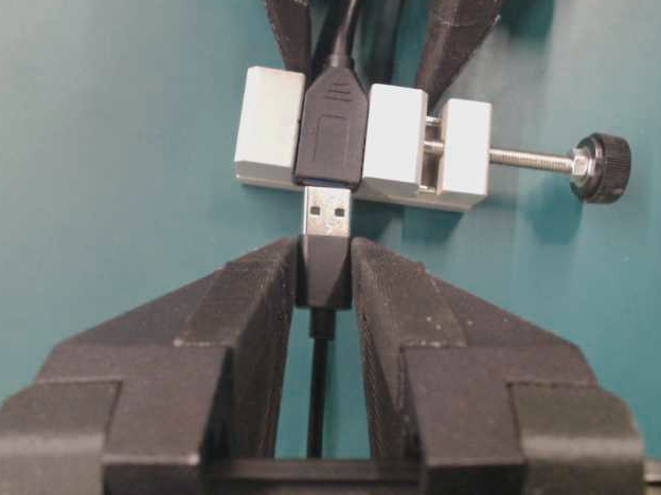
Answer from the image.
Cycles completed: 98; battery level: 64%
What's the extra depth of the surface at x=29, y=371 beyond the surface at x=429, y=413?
The surface at x=29, y=371 sits 9.8 centimeters further back.
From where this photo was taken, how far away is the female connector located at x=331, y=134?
Close to 16.5 centimeters.
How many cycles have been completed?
98 cycles
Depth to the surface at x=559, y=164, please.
I'd estimate 17.3 centimeters.
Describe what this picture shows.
Dark gripper fingers are around a black USB plug lined up with a black USB connector that sits in a pale metal clamp on a blue-green surface.
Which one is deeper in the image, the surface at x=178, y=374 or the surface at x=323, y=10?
Probably the surface at x=323, y=10.
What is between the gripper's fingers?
a black USB plug
